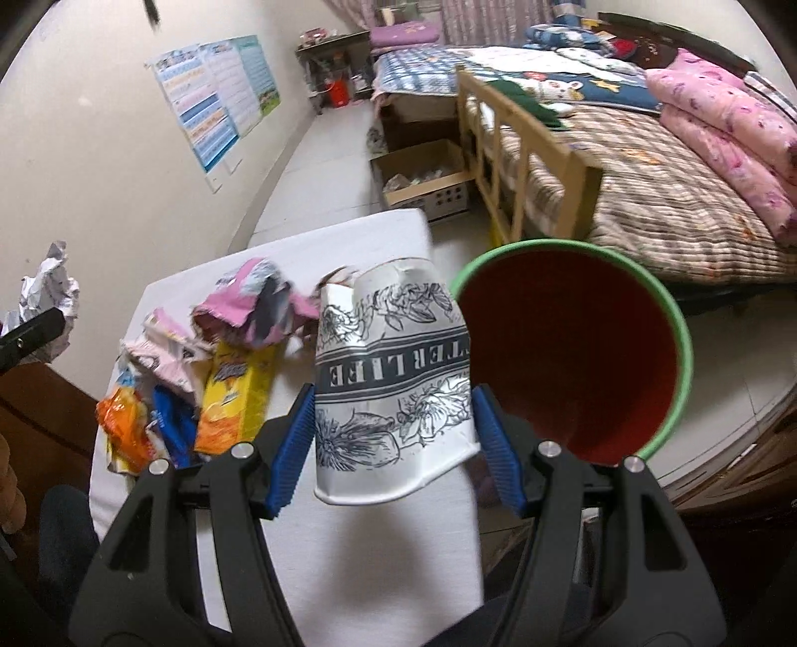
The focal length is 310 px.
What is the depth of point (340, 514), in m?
0.201
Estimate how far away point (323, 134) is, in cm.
196.2
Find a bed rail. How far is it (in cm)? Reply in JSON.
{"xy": [523, 164], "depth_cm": 46.6}
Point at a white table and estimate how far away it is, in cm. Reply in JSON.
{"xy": [349, 548], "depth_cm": 18.3}
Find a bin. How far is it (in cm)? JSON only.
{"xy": [573, 349], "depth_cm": 35.6}
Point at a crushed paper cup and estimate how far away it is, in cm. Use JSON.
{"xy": [394, 388], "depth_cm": 9.5}
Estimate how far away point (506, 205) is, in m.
0.674
